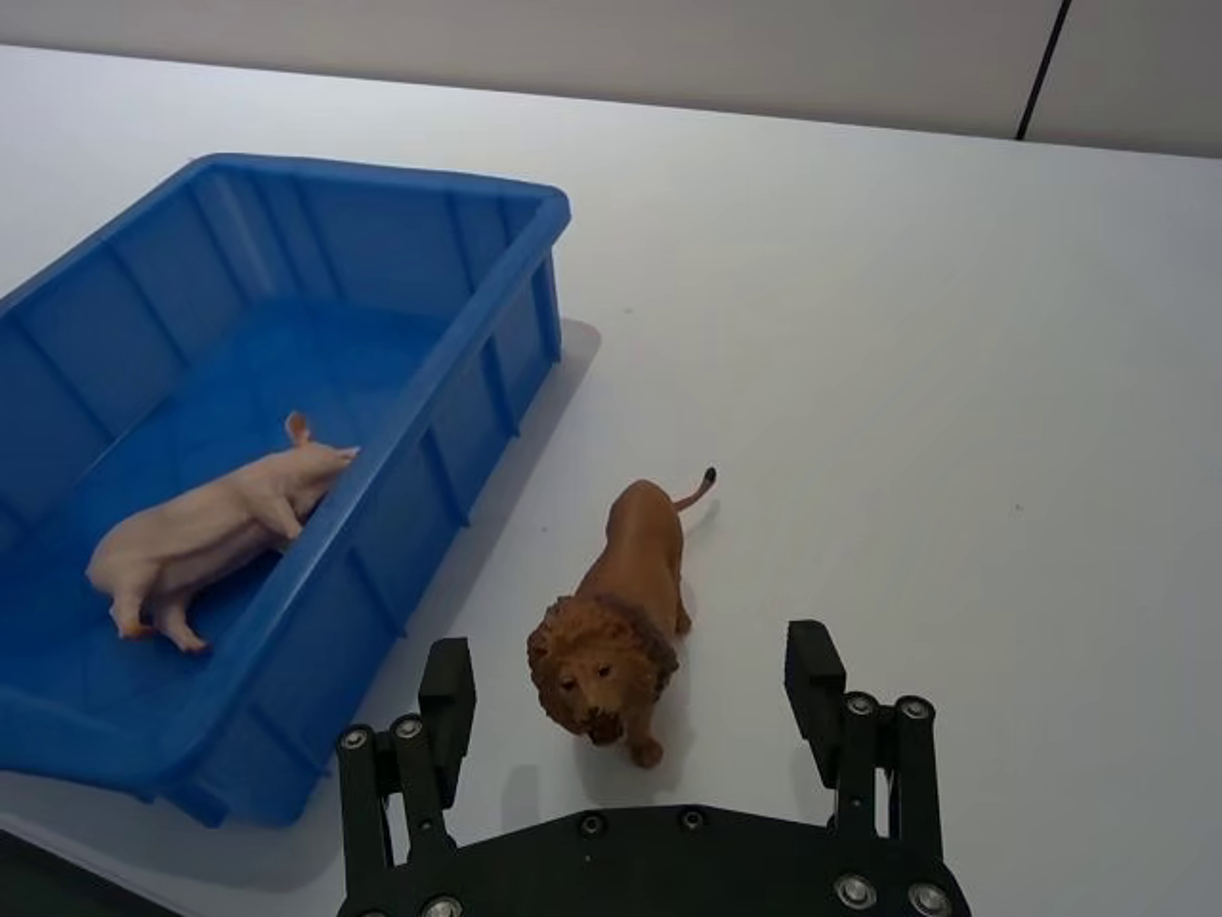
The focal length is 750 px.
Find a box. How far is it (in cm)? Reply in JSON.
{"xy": [459, 411], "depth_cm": 24.9}
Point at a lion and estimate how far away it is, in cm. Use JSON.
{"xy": [619, 616], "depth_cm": 17.0}
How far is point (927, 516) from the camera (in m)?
0.264
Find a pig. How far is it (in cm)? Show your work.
Position in the image: (205, 535)
Endpoints: (119, 633), (303, 415)
Size in pixels = √((303 − 119)² + (633 − 415)²) = 285 px
True size ≈ 9.1 cm
Distance = focal length × true size / size in pixels = 750 × 9.1 / 285 = 23.9 cm
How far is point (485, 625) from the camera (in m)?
0.246
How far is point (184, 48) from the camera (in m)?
0.606
